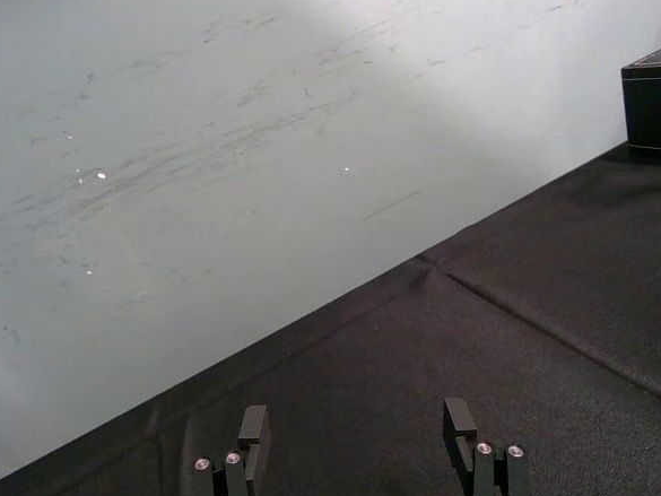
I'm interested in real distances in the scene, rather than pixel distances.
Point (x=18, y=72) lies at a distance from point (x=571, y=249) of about 66.3cm.
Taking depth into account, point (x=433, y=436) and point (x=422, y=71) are 49.2cm apart.
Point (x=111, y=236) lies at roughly 59.5cm from the camera.
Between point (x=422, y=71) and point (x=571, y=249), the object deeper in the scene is point (x=422, y=71).
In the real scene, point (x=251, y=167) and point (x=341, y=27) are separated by 21.8cm, point to point.
